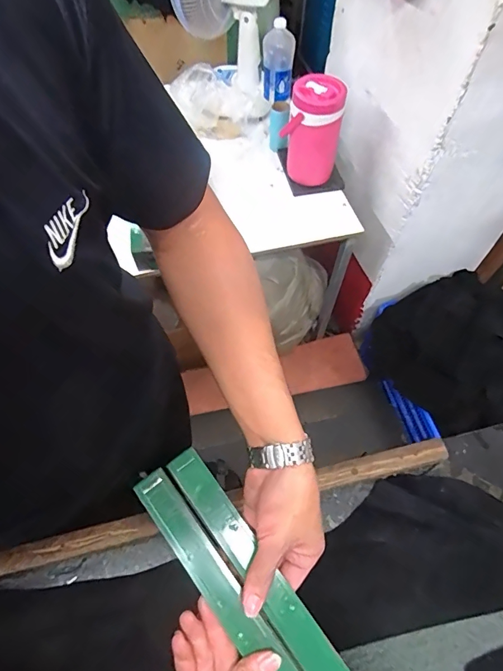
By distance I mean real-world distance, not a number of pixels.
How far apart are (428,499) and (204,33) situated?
138.3 cm

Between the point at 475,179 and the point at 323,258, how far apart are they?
64.2 cm

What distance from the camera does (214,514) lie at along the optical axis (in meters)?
0.40

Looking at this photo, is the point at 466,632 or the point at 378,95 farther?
the point at 378,95

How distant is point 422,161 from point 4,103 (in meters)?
1.11

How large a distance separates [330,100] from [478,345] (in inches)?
32.63

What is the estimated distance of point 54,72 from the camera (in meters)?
0.21

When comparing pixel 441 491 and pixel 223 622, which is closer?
pixel 223 622

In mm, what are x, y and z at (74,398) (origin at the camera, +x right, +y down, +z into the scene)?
(-130, 47, 306)

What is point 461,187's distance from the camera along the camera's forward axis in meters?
1.17

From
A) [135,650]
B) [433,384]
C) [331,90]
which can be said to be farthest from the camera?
[433,384]

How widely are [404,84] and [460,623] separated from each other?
3.752 ft

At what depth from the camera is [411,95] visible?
1.05 metres

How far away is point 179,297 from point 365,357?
1.40 m

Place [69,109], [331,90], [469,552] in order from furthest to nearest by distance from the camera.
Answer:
[331,90] > [469,552] > [69,109]

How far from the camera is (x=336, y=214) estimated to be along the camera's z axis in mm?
1202

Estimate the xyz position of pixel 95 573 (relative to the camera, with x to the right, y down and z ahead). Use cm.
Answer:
(-17.9, 27.4, 47.8)

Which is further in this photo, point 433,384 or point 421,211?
point 433,384

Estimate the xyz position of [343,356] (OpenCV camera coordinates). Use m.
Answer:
(0.381, 0.087, 1.729)

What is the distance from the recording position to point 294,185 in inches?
47.99

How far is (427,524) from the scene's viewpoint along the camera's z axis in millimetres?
502

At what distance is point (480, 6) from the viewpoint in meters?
0.80

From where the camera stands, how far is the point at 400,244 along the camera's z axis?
132.7cm
